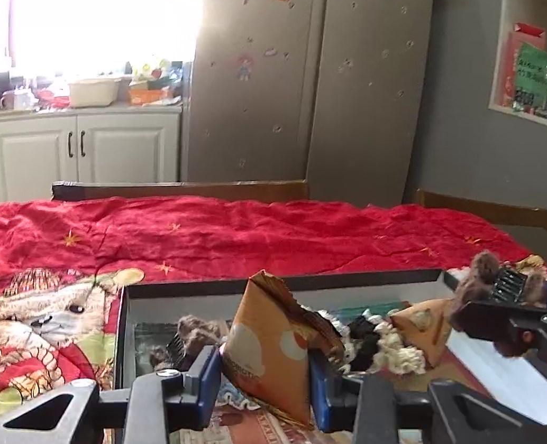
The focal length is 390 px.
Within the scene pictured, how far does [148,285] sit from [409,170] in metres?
1.585

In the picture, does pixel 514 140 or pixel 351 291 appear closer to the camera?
pixel 351 291

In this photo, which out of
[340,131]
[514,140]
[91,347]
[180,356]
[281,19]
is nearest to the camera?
[180,356]

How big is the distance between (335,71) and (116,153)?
38.62 inches

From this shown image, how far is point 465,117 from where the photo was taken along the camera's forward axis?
135.6 centimetres

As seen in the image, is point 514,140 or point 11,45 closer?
point 514,140

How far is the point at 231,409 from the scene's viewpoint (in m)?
0.234

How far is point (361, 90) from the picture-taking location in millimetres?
1430

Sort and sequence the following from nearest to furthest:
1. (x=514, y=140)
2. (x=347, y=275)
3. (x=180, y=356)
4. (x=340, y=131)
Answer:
1. (x=180, y=356)
2. (x=347, y=275)
3. (x=514, y=140)
4. (x=340, y=131)

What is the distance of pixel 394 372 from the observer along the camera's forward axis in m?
0.261

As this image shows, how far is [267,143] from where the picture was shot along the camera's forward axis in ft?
4.650

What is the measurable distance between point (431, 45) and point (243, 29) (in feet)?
2.717

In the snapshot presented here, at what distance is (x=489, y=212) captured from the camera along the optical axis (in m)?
0.856

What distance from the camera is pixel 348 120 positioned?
1.462m

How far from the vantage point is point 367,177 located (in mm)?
1564

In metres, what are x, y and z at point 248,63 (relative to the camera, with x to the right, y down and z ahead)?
(-0.084, -0.553, 1.292)

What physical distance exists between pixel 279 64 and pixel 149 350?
1239mm

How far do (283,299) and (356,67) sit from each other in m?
1.429

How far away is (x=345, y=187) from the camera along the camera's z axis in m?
1.553

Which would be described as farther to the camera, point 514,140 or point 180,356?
point 514,140

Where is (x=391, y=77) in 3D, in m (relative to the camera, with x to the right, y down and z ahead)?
(0.464, -0.578, 1.443)

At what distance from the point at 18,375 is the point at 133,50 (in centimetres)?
201.1

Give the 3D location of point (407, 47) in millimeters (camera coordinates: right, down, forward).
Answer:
(536, -710, 1412)
